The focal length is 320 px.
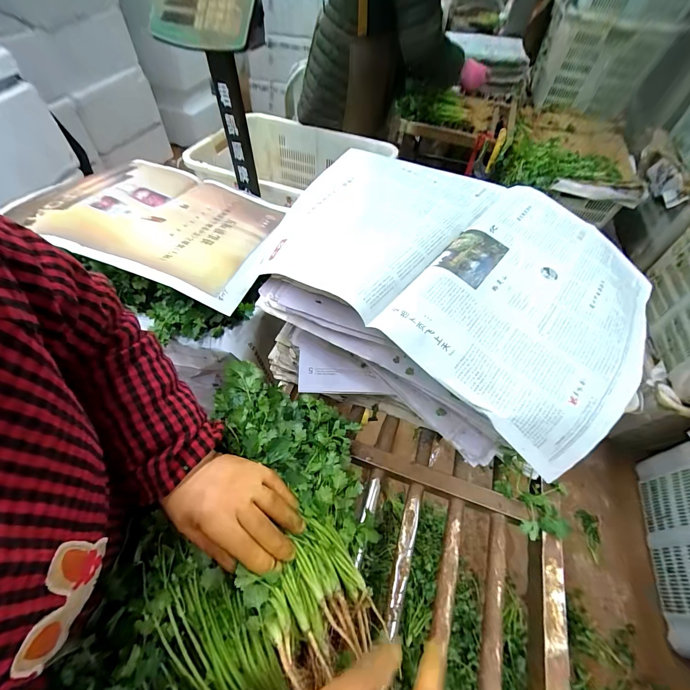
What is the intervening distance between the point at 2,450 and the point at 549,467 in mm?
443

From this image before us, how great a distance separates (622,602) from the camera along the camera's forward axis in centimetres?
108.8

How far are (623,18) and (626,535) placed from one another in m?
2.206

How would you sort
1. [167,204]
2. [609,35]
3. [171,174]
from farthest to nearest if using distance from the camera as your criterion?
[609,35] → [171,174] → [167,204]

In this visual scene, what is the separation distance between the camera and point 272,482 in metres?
0.342

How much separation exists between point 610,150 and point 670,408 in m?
1.260

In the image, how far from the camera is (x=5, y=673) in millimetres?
165

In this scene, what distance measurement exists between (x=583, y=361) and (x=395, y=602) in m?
0.358

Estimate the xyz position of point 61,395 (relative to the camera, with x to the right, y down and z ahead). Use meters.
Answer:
(-0.191, 0.034, 0.213)

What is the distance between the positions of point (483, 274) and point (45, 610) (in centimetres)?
47.9

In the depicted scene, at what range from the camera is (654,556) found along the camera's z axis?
112.2 centimetres

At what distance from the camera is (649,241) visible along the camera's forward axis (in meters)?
1.430

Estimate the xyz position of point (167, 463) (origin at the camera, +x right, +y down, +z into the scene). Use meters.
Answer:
(-0.175, 0.117, 0.311)

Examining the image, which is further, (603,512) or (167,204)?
(603,512)

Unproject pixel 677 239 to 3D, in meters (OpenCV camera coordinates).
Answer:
(1.352, -0.428, 1.284)

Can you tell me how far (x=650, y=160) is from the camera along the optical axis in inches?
62.70

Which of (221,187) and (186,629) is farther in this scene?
(221,187)

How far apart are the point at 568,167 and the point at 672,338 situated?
0.762 m

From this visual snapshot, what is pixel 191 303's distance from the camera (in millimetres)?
562

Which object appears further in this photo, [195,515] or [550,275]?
[550,275]

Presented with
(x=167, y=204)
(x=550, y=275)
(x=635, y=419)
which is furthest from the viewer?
(x=635, y=419)

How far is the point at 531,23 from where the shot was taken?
1.839m

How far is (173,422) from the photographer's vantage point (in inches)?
12.86
